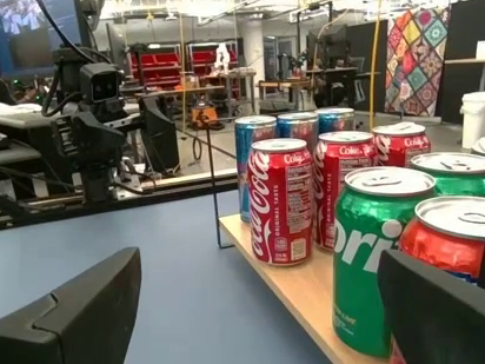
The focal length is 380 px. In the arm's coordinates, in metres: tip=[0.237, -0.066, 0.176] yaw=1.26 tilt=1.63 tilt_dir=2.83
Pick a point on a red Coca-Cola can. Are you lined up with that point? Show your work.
Red Coca-Cola can: at (279, 156)
Spot straight below the gripper: below the image
Offset right in the image: about 0.034 m
Offset up in the image: about 0.262 m
Image right, in the arm's axes = (cos(yaw), sin(yaw)) = (cos(1.26), sin(1.26)) = (0.306, 0.952)
Image up, in the arm's axes = (-sin(yaw), cos(yaw)) = (-0.952, 0.306)
Move = offset right * image right + offset up * image up = 0.034 * (0.306, 0.952) + 0.262 * (-0.952, 0.306) = (-0.239, 0.113) m
Target = tip + move = (0.237, -0.066) + (-0.239, 0.113) = (-0.002, 0.047) m
Distance to move = sqrt((-0.239)^2 + 0.113^2) = 0.264 m
Lined up (within 0.02 m)? 0.264 >= 0.02, so no
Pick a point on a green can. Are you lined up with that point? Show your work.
Green can: at (384, 192)
Spot straight below the gripper: below the image
Offset right in the image: about 0.078 m
Offset up in the image: about 0.116 m
Image right, in the arm's axes = (cos(yaw), sin(yaw)) = (cos(1.26), sin(1.26)) = (0.306, 0.952)
Image up, in the arm's axes = (-sin(yaw), cos(yaw)) = (-0.952, 0.306)
Move = offset right * image right + offset up * image up = 0.078 * (0.306, 0.952) + 0.116 * (-0.952, 0.306) = (-0.087, 0.110) m
Target = tip + move = (0.237, -0.066) + (-0.087, 0.110) = (0.150, 0.044) m
Distance to move = sqrt((-0.087)^2 + 0.110^2) = 0.140 m
Lined up (within 0.02 m)? 0.140 >= 0.02, so no
